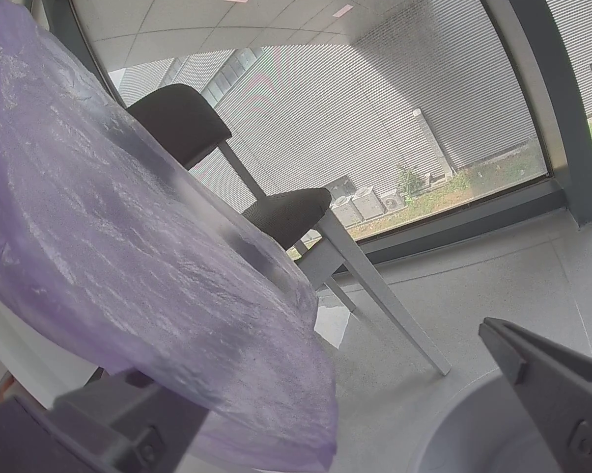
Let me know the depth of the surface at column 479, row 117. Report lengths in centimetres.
45.4
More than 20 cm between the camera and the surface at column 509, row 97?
yes
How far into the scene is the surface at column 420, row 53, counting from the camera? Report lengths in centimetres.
43.7
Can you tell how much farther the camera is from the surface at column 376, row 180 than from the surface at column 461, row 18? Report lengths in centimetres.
37.1
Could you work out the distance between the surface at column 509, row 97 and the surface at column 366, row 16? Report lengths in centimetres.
39.2
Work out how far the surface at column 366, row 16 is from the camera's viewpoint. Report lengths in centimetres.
44.0
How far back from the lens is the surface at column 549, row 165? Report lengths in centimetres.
41.3
